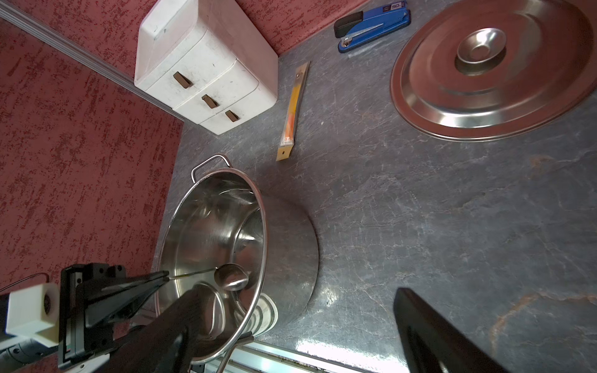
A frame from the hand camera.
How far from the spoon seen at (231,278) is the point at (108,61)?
82.2 cm
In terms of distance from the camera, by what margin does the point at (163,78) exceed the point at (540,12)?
19.9 cm
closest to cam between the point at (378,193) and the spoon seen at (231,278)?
the point at (378,193)
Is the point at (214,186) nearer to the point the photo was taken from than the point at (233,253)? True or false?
true
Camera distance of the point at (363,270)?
34.9 cm
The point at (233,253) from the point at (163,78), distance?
42.7 cm
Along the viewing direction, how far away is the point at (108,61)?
71.9 cm
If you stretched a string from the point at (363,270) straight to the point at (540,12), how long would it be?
44.4 cm
